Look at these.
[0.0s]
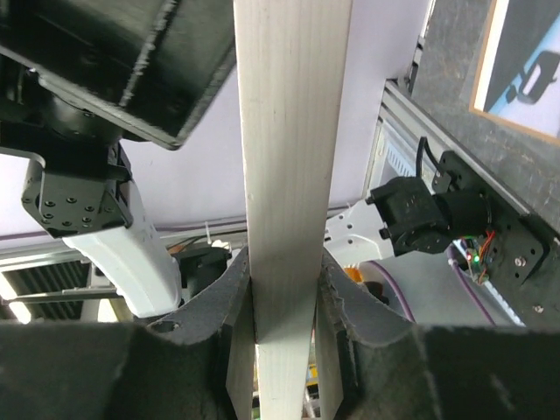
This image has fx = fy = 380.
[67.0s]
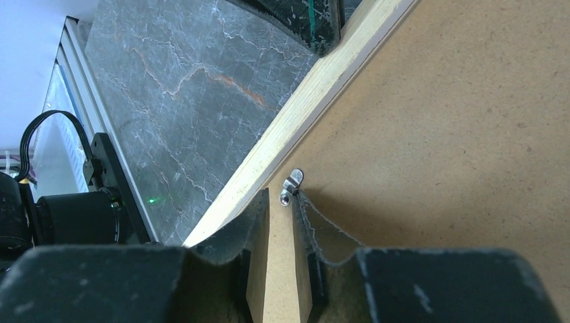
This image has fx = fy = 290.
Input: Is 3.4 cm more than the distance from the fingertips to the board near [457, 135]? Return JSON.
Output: {"answer": false}
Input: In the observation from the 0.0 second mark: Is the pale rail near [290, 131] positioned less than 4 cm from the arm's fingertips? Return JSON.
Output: {"answer": false}
